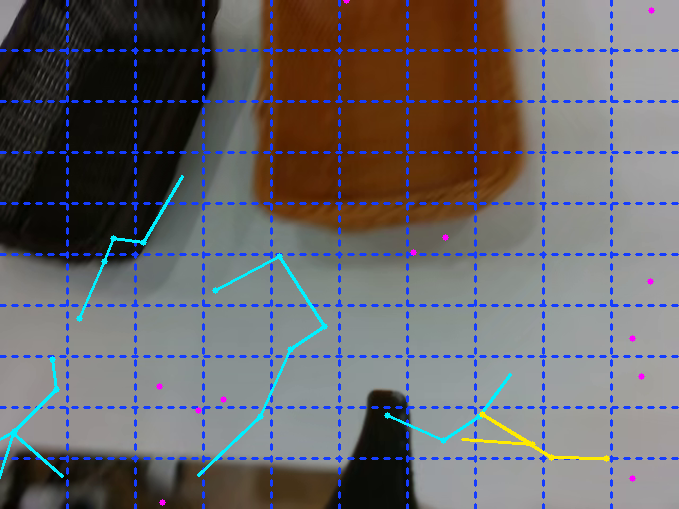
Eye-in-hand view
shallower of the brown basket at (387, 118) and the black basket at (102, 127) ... brown basket
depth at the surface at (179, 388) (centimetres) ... 53.1
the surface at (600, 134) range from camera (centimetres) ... 50.3
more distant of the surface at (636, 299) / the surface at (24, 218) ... surface at (24, 218)
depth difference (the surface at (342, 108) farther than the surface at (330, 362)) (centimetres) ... 7.6
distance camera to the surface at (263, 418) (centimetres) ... 50.2
